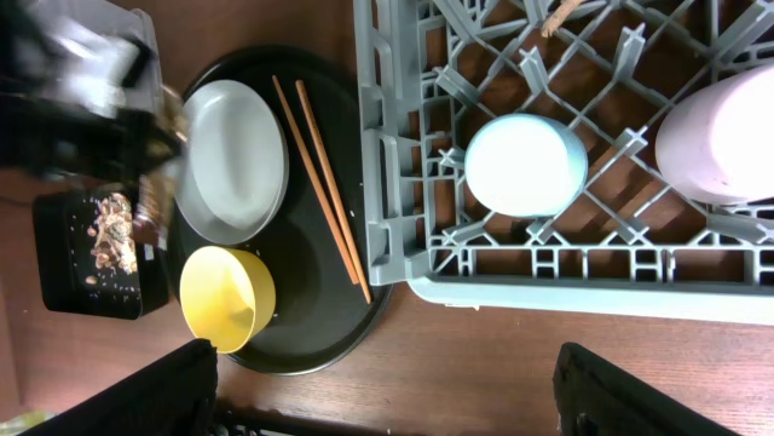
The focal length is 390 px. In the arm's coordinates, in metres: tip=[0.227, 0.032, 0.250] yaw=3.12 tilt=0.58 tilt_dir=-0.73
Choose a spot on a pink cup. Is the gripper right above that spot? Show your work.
Pink cup: at (726, 133)
Where the gripper would land: (521, 245)
Offset right in the picture ≈ 0.101 m
Offset up in the picture ≈ 0.069 m
Picture right, in the arm's axes = (cos(yaw), sin(yaw)) = (cos(3.12), sin(3.12)) = (-1.000, 0.022)
Picture up, in the arm's axes = (-sin(yaw), cos(yaw)) = (-0.022, -1.000)
Move = offset right · picture right + offset up · picture up = 0.101 · (-1.000, 0.022) + 0.069 · (-0.022, -1.000) = (-0.103, -0.067) m
Target = tip + move = (0.227, 0.032) + (-0.103, -0.067) = (0.124, -0.035) m
Length of the move = √((-0.103)² + (-0.067)²) = 0.123 m
Lined up (within 0.02 m)? 0.123 ≥ 0.02, so no
